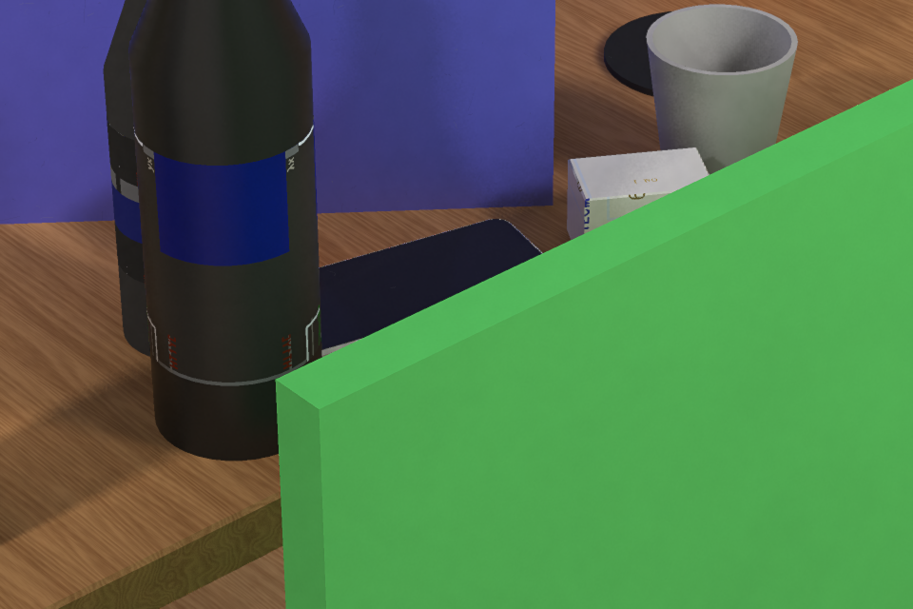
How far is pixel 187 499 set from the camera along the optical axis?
133.6 centimetres

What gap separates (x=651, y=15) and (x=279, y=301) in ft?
1.474

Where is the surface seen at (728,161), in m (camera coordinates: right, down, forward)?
(0.133, -0.070, 1.520)

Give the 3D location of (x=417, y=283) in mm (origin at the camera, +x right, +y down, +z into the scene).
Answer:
(-18, -10, 1465)

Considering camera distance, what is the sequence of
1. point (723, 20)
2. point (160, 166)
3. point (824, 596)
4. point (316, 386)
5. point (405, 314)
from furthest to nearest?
point (723, 20) → point (405, 314) → point (160, 166) → point (824, 596) → point (316, 386)

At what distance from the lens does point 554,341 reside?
3.061 feet

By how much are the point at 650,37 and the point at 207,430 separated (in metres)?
0.323

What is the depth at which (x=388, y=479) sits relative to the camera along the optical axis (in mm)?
908

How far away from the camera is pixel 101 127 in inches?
59.11

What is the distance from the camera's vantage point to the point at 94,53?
1.480 m

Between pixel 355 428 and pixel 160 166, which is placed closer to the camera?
pixel 355 428

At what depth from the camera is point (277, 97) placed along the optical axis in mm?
1271

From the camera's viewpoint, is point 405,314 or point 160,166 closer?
point 160,166

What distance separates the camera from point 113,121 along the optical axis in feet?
4.501

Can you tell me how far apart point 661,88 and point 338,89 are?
15.8 cm

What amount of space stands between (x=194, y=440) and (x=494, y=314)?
1.521 feet

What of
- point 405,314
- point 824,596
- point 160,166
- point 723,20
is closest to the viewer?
point 824,596

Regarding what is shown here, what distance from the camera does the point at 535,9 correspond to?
1.480m

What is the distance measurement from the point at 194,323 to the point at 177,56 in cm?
12.6

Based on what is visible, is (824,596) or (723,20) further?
(723,20)

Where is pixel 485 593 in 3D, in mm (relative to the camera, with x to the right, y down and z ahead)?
(9, 90, 962)

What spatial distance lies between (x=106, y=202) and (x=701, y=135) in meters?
0.294

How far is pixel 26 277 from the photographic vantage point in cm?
148.7
